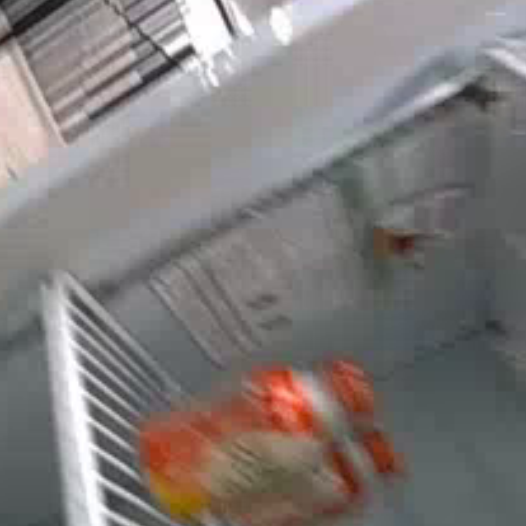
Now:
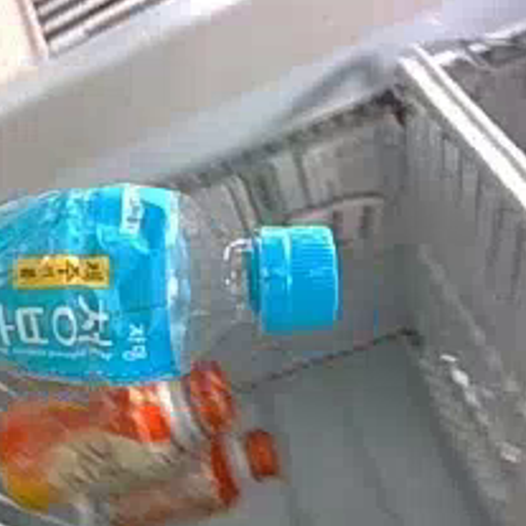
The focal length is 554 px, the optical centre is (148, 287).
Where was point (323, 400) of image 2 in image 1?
[415, 399]
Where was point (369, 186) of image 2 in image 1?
[453, 178]
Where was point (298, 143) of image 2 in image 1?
[385, 144]
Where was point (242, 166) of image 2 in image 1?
[333, 170]
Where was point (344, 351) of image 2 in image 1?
[428, 348]
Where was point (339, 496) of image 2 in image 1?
[450, 492]
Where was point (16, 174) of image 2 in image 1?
[128, 202]
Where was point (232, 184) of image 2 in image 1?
[324, 190]
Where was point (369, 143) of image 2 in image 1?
[453, 136]
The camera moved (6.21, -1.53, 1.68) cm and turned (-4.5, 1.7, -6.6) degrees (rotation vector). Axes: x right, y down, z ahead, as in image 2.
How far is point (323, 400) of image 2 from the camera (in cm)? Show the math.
Match in image 1: (415, 399)
Lens distortion: small
With the camera's turn undone = (415, 399) rotated by (4.5, -1.7, 6.6) degrees = (380, 381)
Shift in x = 380 − 323 = 57 px
Pixels from centre = 380 − 148 = 232 px
Depth = (focal length × move right − pixels from centre × move ahead) / shift = (554 × 6.21 − 232 × 1.68) / 57 = (3440.34 − 389.76) / 57 = 3050.58 / 57 = 53.5 cm
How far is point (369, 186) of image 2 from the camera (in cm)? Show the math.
Match in image 1: (453, 178)
Lens distortion: small
With the camera's turn undone = (453, 178) rotated by (4.5, -1.7, 6.6) degrees = (450, 169)
Shift in x = 450 − 369 = 81 px
Pixels from centre = 450 − 148 = 302 px
Depth = (focal length × move right − pixels from centre × move ahead) / shift = (554 × 6.21 − 302 × 1.68) / 81 = (3440.34 − 507.36) / 81 = 2932.98 / 81 = 36.2 cm
